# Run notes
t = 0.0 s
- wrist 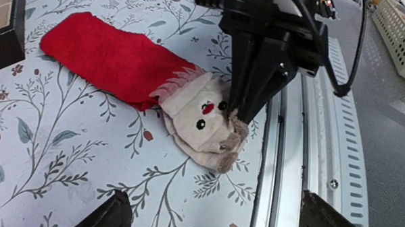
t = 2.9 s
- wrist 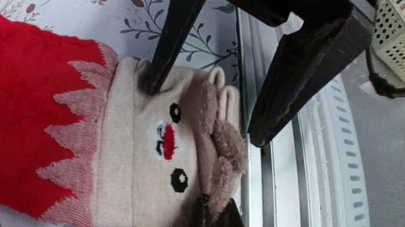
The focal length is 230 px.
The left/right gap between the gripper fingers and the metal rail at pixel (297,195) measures 51 mm right.
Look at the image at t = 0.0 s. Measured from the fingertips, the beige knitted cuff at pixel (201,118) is 110 mm away.
